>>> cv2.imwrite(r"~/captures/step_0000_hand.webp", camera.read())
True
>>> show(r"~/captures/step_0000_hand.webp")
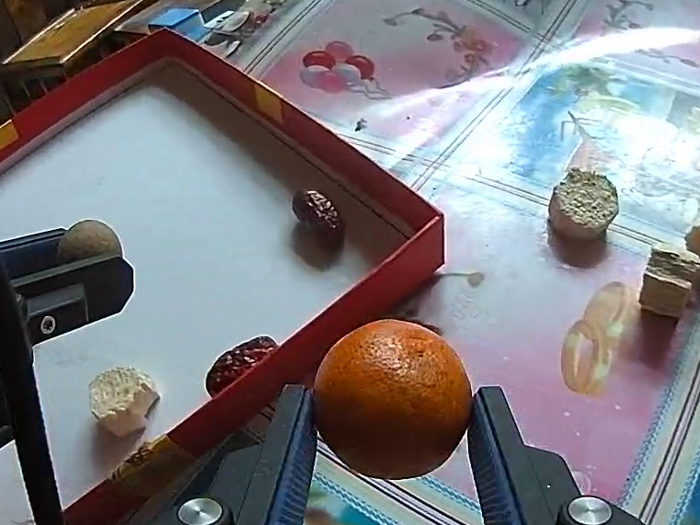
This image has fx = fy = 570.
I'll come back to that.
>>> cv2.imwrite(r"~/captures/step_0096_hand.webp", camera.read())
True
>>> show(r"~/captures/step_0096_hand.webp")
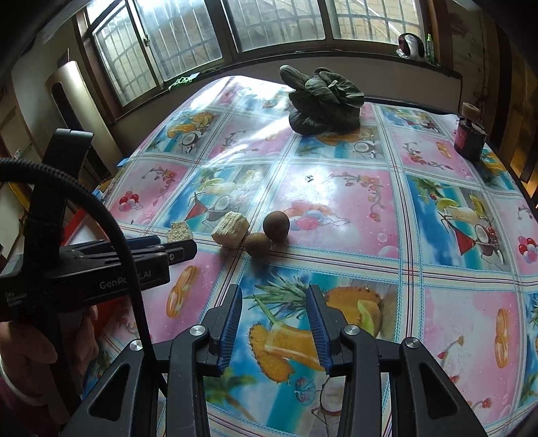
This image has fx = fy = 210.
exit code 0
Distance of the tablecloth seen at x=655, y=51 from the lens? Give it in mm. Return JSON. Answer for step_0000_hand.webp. {"answer_mm": 333}
